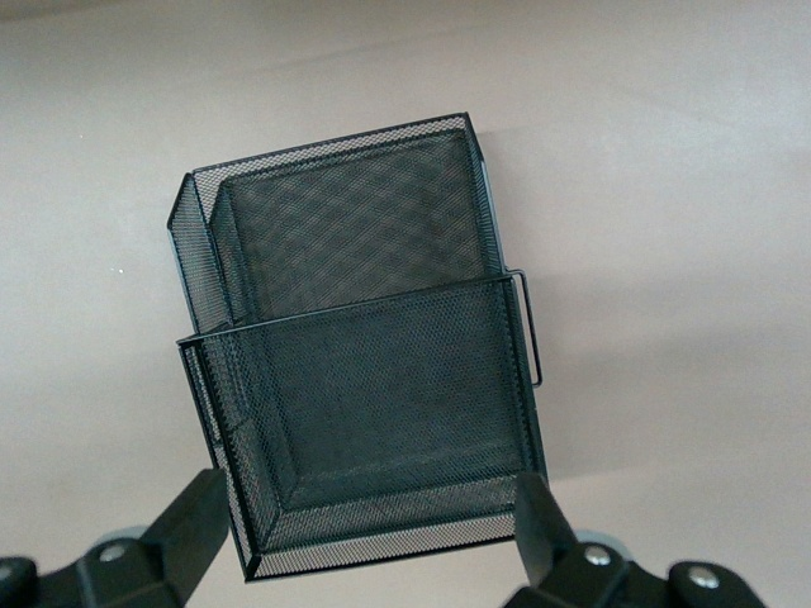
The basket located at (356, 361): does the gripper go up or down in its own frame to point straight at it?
down

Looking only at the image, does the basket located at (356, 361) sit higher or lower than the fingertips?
higher

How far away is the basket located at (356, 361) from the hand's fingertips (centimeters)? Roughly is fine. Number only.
34

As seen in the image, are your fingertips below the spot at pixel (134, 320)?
yes

